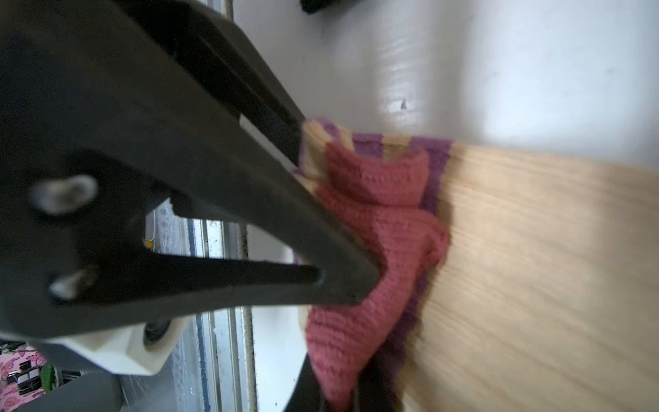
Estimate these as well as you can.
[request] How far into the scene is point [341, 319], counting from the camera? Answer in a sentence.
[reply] The depth is 6.4 centimeters.
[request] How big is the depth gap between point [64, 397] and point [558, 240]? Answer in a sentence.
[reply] Point [64, 397] sits 31.3 centimeters further back.
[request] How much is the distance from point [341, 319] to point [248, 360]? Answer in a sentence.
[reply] They're about 13.1 centimeters apart.
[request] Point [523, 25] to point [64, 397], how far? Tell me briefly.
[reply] Best guess: 65.2 centimeters.
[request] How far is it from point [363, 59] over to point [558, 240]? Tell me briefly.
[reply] approx 7.7 centimeters
